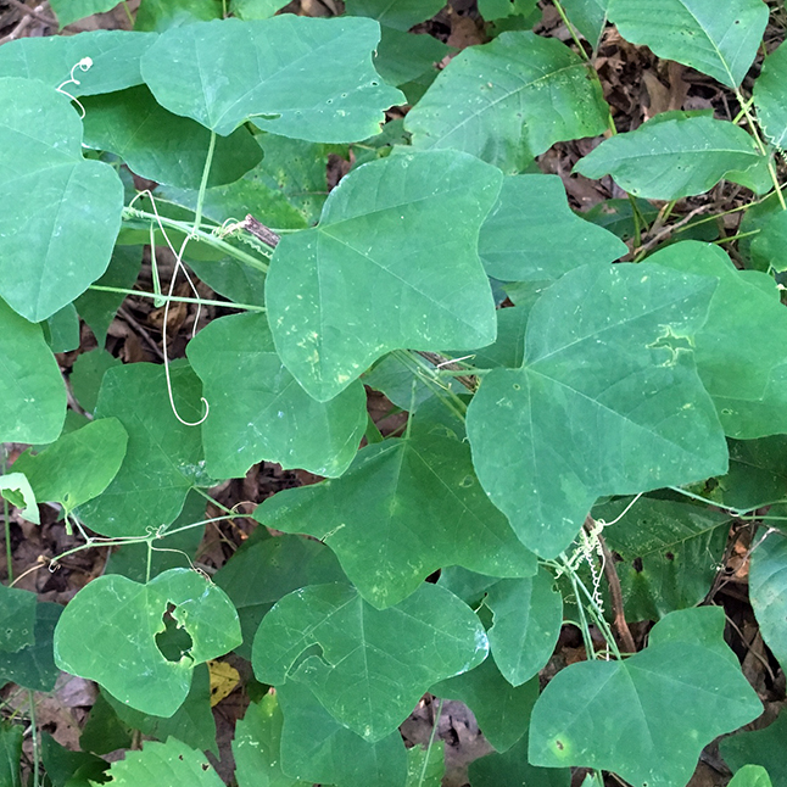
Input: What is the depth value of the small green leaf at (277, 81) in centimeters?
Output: 28.7 cm.
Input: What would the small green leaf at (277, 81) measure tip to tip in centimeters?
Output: 7.6 cm.
